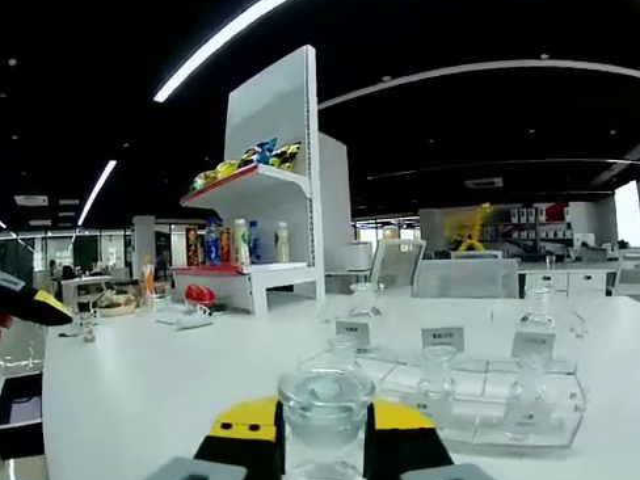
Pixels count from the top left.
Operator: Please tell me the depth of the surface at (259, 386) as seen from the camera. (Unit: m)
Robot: Estimated at 0.382 metres.
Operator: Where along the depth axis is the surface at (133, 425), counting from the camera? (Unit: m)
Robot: It's roughly 0.229 metres from the lens.
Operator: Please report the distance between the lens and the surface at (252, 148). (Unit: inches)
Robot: Somewhere near 42.6 inches.
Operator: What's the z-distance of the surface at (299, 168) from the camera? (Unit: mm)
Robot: 1243 millimetres from the camera.
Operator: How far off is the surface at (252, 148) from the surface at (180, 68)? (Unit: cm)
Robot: I get 164.2 centimetres.
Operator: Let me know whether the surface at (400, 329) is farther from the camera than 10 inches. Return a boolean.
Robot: True
